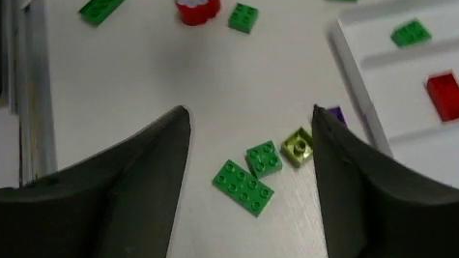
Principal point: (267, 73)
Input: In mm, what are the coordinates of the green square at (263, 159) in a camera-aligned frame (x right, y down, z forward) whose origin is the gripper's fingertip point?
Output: [2, 79, 268]
